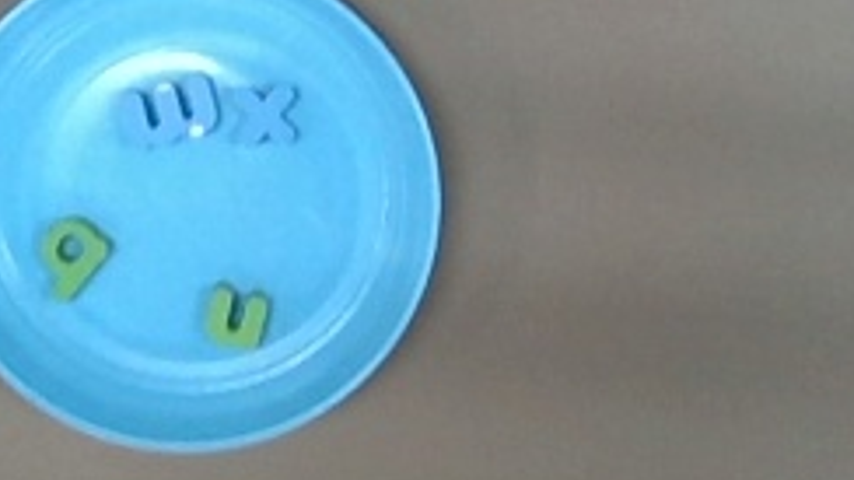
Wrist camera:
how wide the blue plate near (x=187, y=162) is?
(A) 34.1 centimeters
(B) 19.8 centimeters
B
